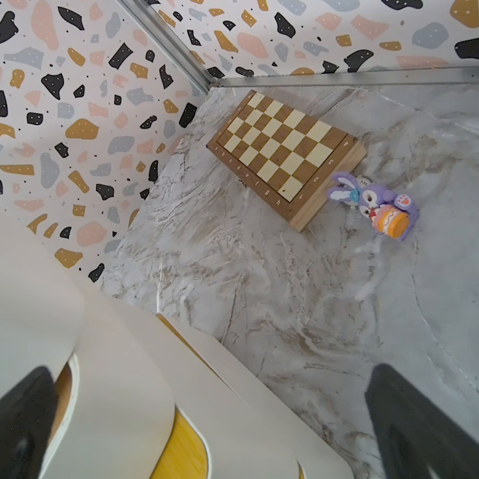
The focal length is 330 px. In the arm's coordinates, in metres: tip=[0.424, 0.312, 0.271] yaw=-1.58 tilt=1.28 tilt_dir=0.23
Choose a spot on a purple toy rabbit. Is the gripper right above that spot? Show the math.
Purple toy rabbit: pixel (374, 205)
Where the gripper would land: (426, 463)
Error right in the image ≈ 0.035 m (as if seen from straight overhead; perspective puts the point's pixel left of the landing spot)
Error up in the image ≈ 0.186 m
Image right, in the arm's axes = (cos(yaw), sin(yaw)) = (cos(-1.58), sin(-1.58)) = (-0.009, -1.000)
Image up, in the arm's axes = (-sin(yaw), cos(yaw)) = (1.000, -0.009)
Move = error right × image right + error up × image up = 0.035 × (-0.009, -1.000) + 0.186 × (1.000, -0.009) = (0.186, -0.037) m
Target = tip + move = (0.424, 0.312) + (0.186, -0.037) = (0.610, 0.275) m
Length of the move = √(0.186² + (-0.037)²) = 0.190 m
Lined up (within 0.02 m)? 0.190 ≥ 0.02, so no
